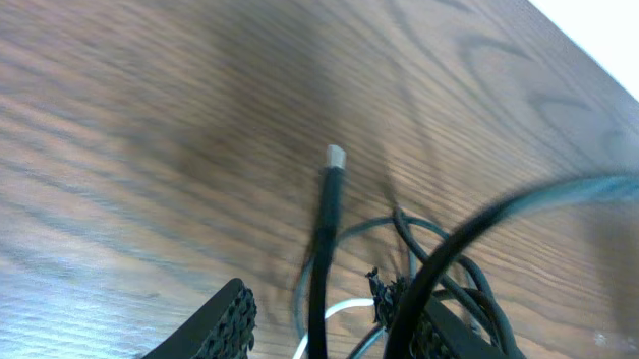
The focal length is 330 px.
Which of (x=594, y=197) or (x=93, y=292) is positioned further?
(x=594, y=197)

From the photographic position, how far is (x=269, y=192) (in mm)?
196

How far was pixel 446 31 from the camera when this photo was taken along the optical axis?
0.907ft

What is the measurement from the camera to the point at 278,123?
0.664 feet

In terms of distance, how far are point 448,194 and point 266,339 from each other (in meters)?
0.171

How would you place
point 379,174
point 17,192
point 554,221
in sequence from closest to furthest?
1. point 17,192
2. point 379,174
3. point 554,221

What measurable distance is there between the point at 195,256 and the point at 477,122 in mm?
247

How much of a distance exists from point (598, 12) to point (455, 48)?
0.182 metres

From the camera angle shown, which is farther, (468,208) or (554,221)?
(554,221)

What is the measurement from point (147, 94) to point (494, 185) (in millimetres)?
273

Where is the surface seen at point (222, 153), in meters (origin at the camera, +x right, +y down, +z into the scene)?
(-0.055, -0.015, 0.186)

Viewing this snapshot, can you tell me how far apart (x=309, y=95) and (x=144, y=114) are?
97mm

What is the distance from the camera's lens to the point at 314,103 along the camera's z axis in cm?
21.5

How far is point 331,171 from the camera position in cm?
21.6

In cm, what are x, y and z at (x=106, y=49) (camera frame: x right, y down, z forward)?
(-10.7, -6.5, 16.5)

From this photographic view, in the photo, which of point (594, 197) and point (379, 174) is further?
point (594, 197)

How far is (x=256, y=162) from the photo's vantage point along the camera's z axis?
19.4cm

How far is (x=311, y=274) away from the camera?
20.4 centimetres

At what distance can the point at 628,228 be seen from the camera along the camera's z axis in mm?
387

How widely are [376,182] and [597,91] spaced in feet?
1.125

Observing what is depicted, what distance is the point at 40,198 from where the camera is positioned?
148mm

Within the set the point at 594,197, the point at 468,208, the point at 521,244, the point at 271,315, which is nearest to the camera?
the point at 271,315

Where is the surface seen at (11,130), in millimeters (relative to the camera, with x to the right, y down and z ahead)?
(-137, -22, 146)
